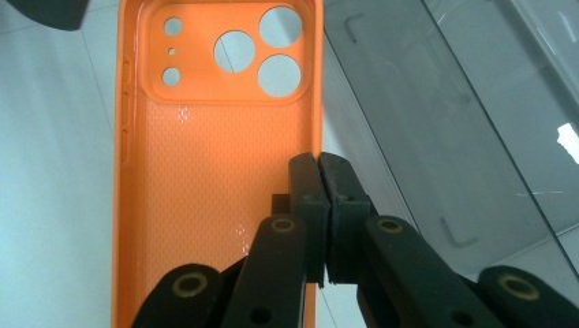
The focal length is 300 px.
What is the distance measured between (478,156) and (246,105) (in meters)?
0.188

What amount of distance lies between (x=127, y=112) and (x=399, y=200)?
0.562ft

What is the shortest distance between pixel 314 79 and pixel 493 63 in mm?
212

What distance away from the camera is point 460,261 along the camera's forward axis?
0.195 metres

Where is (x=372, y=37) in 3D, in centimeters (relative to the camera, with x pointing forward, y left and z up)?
(22.8, -6.5, 9.8)

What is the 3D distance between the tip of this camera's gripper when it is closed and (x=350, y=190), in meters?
0.035

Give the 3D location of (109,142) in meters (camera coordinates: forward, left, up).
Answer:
(0.198, 0.120, 0.015)

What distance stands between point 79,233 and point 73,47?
13.2cm

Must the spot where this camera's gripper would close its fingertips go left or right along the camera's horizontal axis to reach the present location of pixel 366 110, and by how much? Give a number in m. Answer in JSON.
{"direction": "right", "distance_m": 0.048}

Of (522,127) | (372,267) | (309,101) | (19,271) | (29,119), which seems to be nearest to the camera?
(372,267)

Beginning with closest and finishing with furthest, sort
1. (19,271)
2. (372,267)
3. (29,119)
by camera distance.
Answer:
(372,267) < (19,271) < (29,119)

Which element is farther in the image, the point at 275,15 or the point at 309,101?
the point at 275,15

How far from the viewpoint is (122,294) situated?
0.319 feet

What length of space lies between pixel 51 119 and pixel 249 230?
0.182 m

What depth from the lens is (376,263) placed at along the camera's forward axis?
0.062m

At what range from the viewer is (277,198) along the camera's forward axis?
0.296 ft

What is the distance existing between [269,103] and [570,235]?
23.8 cm

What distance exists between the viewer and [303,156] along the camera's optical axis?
0.099 meters

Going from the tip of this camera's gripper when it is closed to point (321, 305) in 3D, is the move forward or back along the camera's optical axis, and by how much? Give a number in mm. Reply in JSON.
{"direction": "forward", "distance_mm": 73}

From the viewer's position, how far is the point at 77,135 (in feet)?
0.647

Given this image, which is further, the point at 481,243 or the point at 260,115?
the point at 481,243

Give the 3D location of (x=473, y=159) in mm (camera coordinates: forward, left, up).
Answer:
(212, -133, 4)

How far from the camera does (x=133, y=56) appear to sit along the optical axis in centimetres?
10.1

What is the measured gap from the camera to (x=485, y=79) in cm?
22.8

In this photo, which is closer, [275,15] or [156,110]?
[156,110]

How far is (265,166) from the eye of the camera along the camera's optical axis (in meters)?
0.103

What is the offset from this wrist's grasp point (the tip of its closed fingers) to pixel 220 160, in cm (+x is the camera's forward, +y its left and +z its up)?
(-0.8, 3.3, 1.0)
